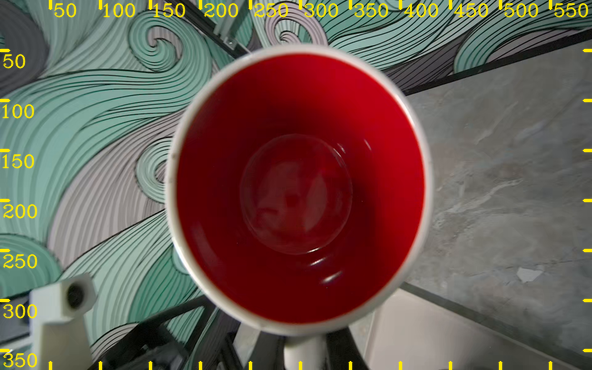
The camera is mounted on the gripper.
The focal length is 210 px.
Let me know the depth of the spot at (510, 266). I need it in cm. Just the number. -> 25.1
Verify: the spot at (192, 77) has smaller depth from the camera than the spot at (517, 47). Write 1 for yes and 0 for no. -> 0
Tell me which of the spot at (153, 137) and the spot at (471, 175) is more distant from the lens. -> spot at (153, 137)
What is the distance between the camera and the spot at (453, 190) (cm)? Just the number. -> 33.3
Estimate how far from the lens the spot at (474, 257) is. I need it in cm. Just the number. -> 28.0
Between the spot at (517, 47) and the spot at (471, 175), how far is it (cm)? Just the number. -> 23.4
